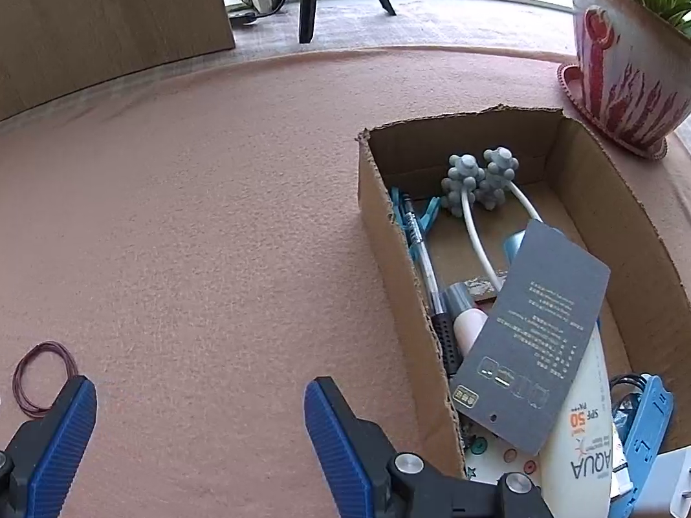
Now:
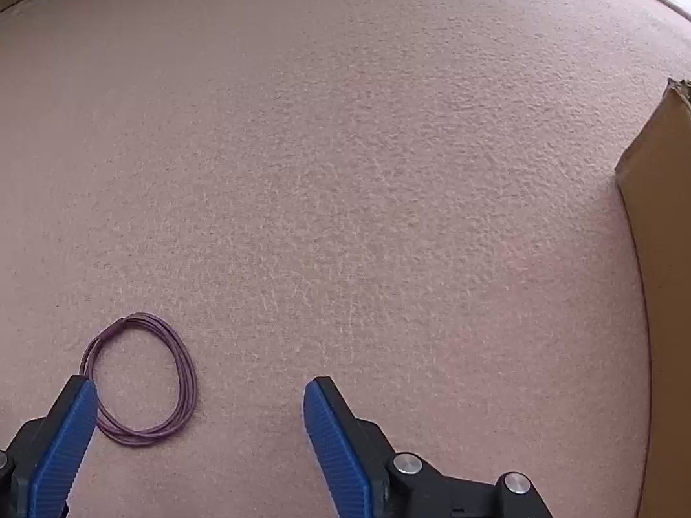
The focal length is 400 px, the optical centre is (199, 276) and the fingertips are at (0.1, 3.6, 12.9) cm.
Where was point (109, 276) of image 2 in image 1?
[30, 325]
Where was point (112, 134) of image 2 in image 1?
[36, 236]
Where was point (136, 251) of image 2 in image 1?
[49, 307]
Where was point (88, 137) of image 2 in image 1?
[20, 238]
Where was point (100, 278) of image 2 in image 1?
[23, 327]
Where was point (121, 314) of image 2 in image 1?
[37, 344]
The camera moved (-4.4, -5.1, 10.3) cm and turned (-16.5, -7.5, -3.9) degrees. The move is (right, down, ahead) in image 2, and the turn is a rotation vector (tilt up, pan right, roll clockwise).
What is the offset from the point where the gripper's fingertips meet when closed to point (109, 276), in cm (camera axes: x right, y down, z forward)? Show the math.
Same point in image 1: (30, 325)
Lens distortion: small
With the camera's turn undone = (30, 325) rotated by (16.5, 7.5, 3.9) degrees = (89, 200)
Parallax in y = 200 − 276 = -76 px
Pixels from centre = 200 − 276 = -76 px
Depth = (focal length × move down − pixels from centre × move ahead) / parallax = (400 × (-5.1) − (-76) × 10.3) / (-76) = (-2040 − (-782.8)) / (-76) = -1257.2 / (-76) = 16.5 cm
Right of the camera = (x − centre x) × depth / focal length = (109 − 199) × 16.5 / 400 = -3.7 cm
Down from the camera = (y − centre y) × depth / focal length = (276 − 276) × 16.5 / 400 = 0.0 cm
From the fingertips = (right, down, depth) − fingertips = (-3.7, 0.0, 16.5) − (0.1, 3.6, 12.9) = (-3.8, -3.6, 3.6) cm
Would the fingertips close on that exact spot? no
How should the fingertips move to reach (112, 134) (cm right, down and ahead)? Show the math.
Same point in image 1: (36, 236)
Lens distortion: too large to triangulate
Depth by eye ≈ 19.6 cm
Right of the camera ≈ -4.5 cm
Down from the camera ≈ -7.4 cm
From the fingertips = (right, down, depth) − fingertips = (-4.5, -7.4, 19.6) − (0.1, 3.6, 12.9) = (-4.6, -11.0, 6.7) cm
Would the fingertips close on that exact spot? no
